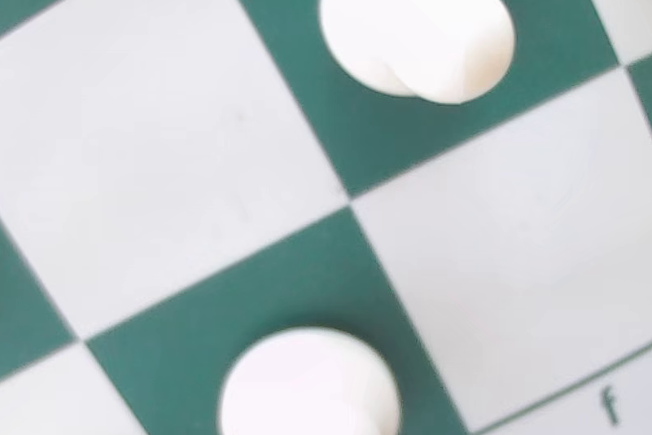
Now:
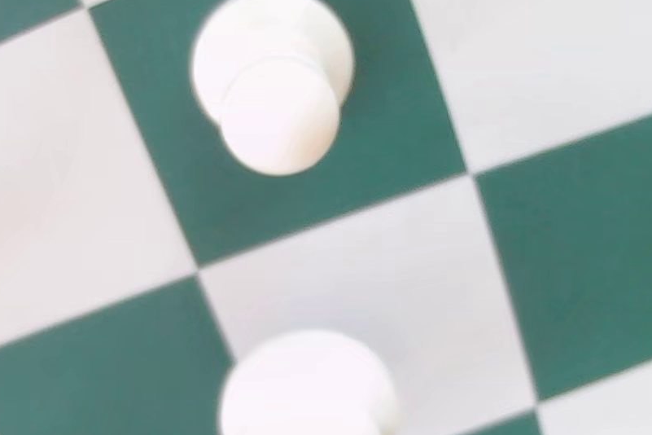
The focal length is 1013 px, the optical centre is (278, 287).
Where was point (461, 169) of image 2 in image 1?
out of view
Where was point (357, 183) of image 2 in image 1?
out of view
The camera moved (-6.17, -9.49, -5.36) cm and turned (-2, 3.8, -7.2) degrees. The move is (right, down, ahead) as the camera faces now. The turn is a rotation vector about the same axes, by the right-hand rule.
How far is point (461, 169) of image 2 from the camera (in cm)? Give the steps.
Match in image 1: out of view, so can't triangulate
Estimated depth ≈ 12.7 cm
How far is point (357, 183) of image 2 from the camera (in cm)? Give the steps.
Match in image 1: out of view, so can't triangulate
Estimated depth ≈ 12.7 cm
